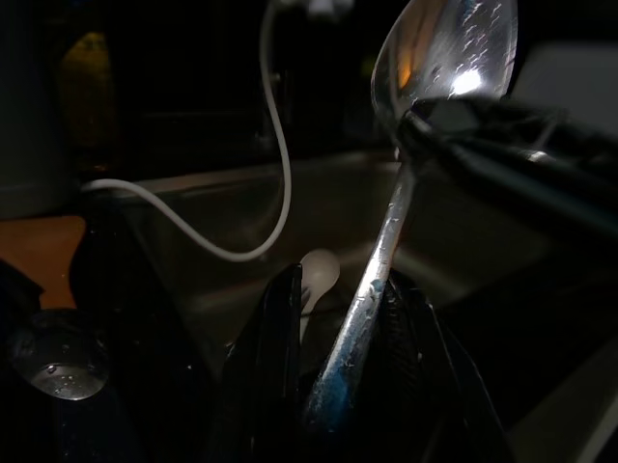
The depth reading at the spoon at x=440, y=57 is 13 centimeters.
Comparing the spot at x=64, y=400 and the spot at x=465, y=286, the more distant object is the spot at x=465, y=286.
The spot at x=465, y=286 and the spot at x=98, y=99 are 63 centimeters apart.
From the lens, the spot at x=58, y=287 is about 26 centimeters away.
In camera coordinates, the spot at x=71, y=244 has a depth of 32 centimeters.
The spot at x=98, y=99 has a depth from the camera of 48 centimeters.
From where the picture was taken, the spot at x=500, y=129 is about 10 centimeters away.
